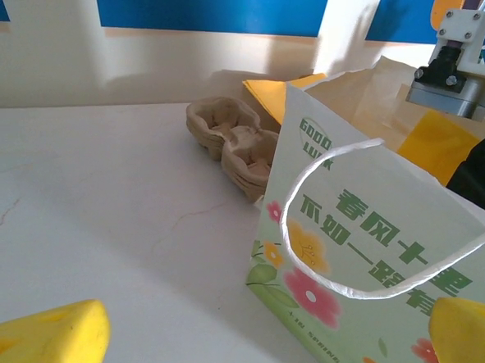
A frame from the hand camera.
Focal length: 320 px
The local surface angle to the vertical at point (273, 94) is 82 deg.
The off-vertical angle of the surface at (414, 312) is 3 deg.
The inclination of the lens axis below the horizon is 43 deg.
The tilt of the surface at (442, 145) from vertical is 9 deg.
